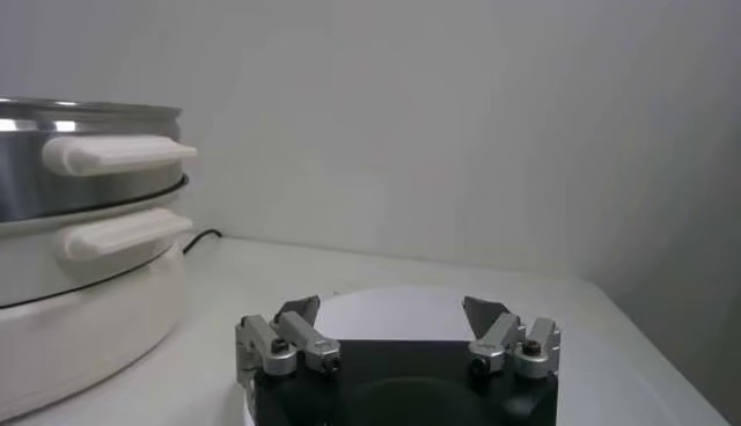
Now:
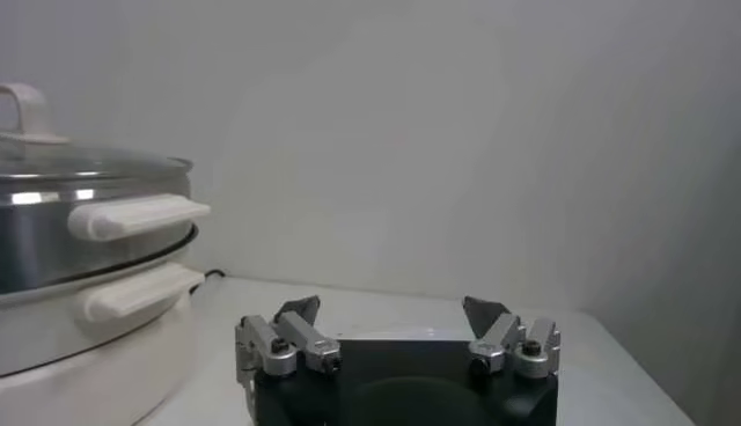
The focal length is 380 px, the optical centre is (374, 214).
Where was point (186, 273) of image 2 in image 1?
[174, 219]
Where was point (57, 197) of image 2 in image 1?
[33, 126]
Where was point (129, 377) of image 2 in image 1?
[116, 322]
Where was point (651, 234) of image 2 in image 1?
[660, 202]
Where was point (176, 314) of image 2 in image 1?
[166, 263]
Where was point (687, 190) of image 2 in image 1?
[701, 156]
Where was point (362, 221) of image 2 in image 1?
[362, 183]
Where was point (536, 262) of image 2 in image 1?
[539, 228]
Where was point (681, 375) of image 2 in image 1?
[681, 347]
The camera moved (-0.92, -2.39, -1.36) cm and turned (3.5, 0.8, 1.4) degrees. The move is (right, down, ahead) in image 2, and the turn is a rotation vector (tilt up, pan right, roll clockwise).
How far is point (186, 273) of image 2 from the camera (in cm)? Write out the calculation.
In image 1: (174, 219)
Lens distortion: small
With the camera's turn undone = (174, 219) rotated by (-3.5, -0.8, -1.4) degrees = (167, 247)
Parallax in y = 247 − 273 = -26 px
Pixels from centre = 247 − 214 = 33 px
Depth = (focal length × move down − pixels from centre × move ahead) / parallax = (380 × (-2.39) − 33 × (-1.36)) / (-26) = (-908.2 − (-44.88)) / (-26) = -863.32 / (-26) = 33.2 cm
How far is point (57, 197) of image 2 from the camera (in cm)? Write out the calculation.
In image 1: (33, 126)
Lens distortion: small
With the camera's turn undone = (33, 126) rotated by (-3.5, -0.8, -1.4) degrees = (26, 158)
Parallax in y = 158 − 197 = -39 px
Pixels from centre = 158 − 214 = -56 px
Depth = (focal length × move down − pixels from centre × move ahead) / parallax = (380 × (-2.39) − (-56) × (-1.36)) / (-39) = (-908.2 − 76.16) / (-39) = -984.36 / (-39) = 25.2 cm
